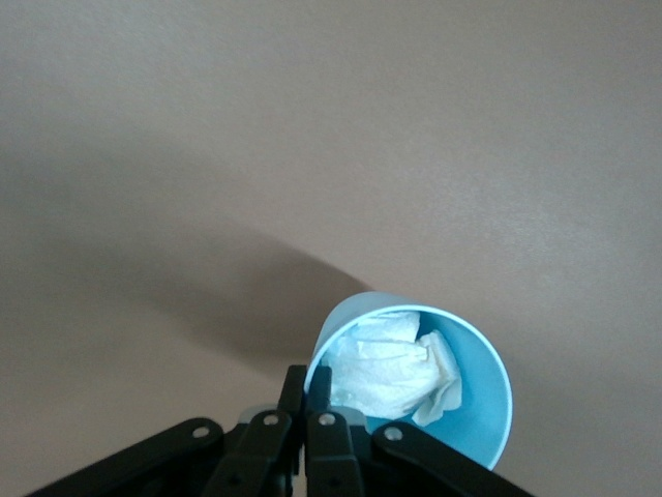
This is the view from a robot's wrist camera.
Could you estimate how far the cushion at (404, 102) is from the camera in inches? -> I don't see any cushion in this image.
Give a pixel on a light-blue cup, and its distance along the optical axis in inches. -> (414, 377), 6.7 inches
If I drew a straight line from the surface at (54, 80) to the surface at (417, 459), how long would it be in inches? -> approx 9.8 inches
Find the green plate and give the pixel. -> I can't tell, because I don't see any green plate.
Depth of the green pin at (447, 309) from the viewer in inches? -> I can't find the green pin in this picture.
